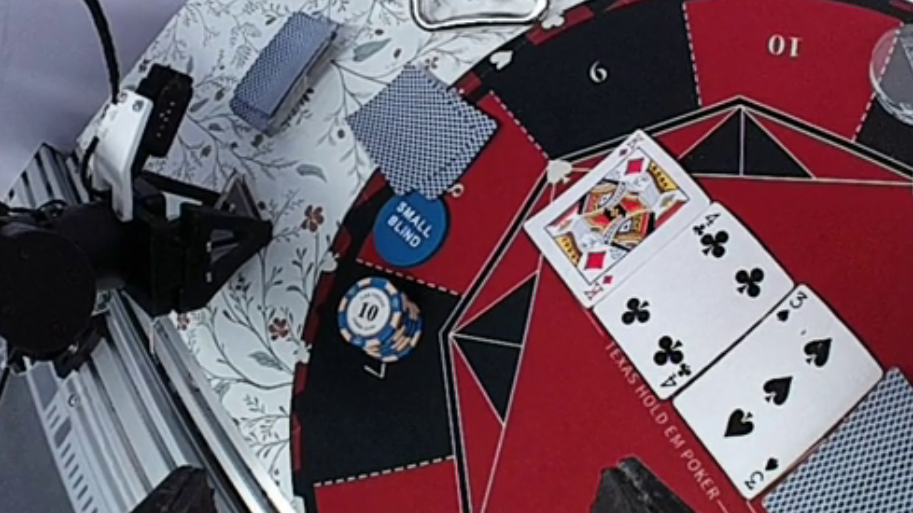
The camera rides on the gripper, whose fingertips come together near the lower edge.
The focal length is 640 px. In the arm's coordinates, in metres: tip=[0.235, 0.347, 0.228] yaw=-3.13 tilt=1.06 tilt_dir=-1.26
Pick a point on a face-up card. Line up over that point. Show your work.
Face-up card: at (702, 291)
Where the gripper would land: (624, 493)
Gap right in the image ≈ 0.051 m
Gap up in the image ≈ 0.088 m
Image right, in the arm's axes = (cos(yaw), sin(yaw)) = (cos(-3.13), sin(-3.13)) = (-1.000, -0.012)
Image up, in the arm's axes = (-sin(yaw), cos(yaw)) = (0.012, -1.000)
Move = gap right · image right + gap up · image up = 0.051 · (-1.000, -0.012) + 0.088 · (0.012, -1.000) = (-0.050, -0.089) m
Target = tip + move = (0.235, 0.347) + (-0.050, -0.089) = (0.185, 0.258) m
Distance to move = √((-0.050)² + (-0.089)²) = 0.102 m
Lined up before moving (within 0.02 m)? 0.102 ≥ 0.02, so no
